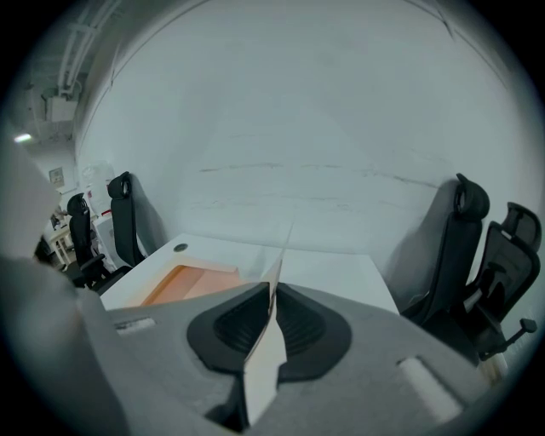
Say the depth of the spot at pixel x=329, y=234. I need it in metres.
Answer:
0.463
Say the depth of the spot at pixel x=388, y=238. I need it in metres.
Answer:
0.412
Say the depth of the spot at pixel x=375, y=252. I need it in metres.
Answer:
0.446
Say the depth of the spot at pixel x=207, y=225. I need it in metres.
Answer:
0.574
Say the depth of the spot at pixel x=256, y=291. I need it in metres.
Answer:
0.083
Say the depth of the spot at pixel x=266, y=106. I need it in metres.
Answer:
0.339
